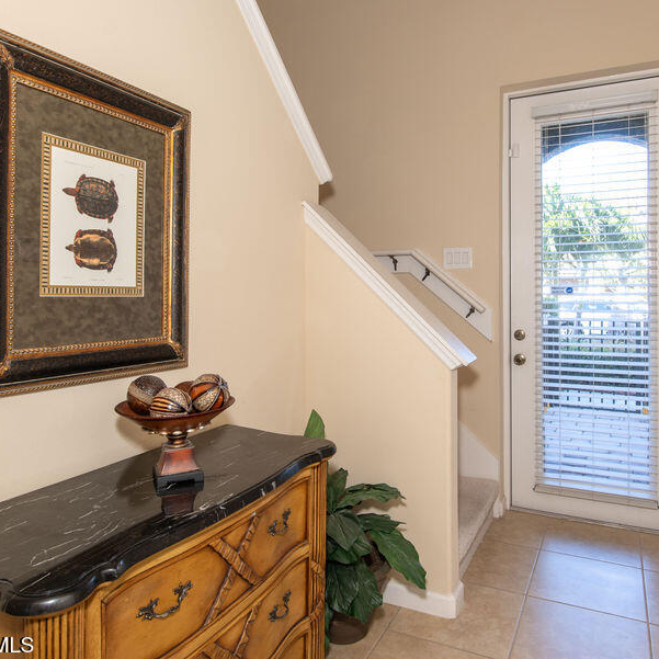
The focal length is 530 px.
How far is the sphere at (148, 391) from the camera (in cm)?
129.5
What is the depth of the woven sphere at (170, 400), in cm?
124.3
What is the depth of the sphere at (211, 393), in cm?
133.1
